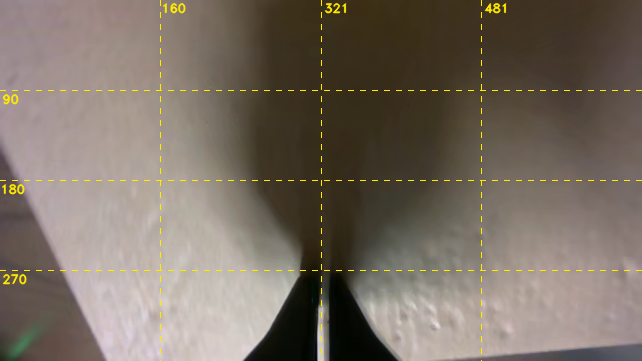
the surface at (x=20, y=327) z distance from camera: 27.0 centimeters
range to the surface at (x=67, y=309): 26.1 centimeters
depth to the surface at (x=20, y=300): 25.7 centimeters
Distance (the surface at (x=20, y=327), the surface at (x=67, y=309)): 5.0 centimeters
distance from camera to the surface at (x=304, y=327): 6.3 centimeters
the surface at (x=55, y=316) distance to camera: 26.4 centimeters
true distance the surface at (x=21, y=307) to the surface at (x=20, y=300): 0.8 centimeters
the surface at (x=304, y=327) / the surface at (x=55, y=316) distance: 30.4 centimeters
